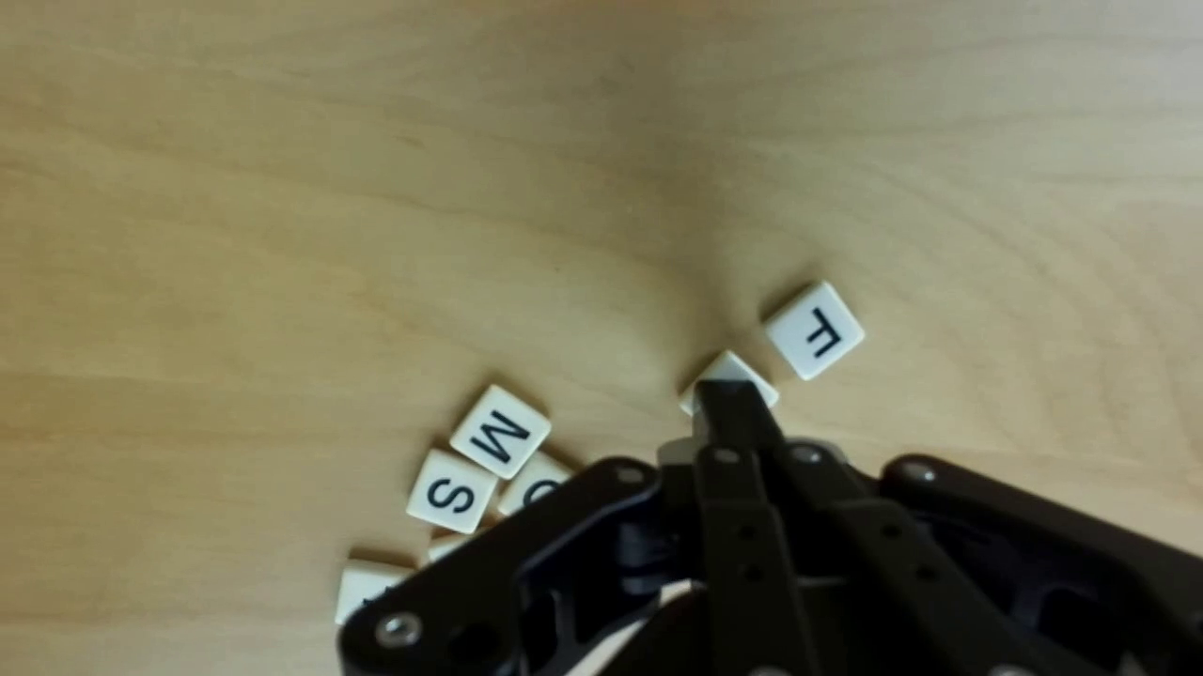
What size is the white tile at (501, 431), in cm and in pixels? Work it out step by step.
Physical size ≈ 1.9 cm
Opposite edges: (478, 463), (524, 402)
Size in the image = √((524 - 478)² + (463 - 402)²) = 76 px
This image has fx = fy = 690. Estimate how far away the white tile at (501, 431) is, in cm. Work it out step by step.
Distance from the camera = focal length × physical size / size in the image = 690 × 1.9 / 76 = 17.2 cm
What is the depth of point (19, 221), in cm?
14.6
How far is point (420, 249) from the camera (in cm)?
15.5
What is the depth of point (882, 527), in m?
0.099
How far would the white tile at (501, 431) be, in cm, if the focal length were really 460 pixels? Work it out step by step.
Distance from the camera = focal length × physical size / size in the image = 460 × 1.9 / 76 = 11.5 cm
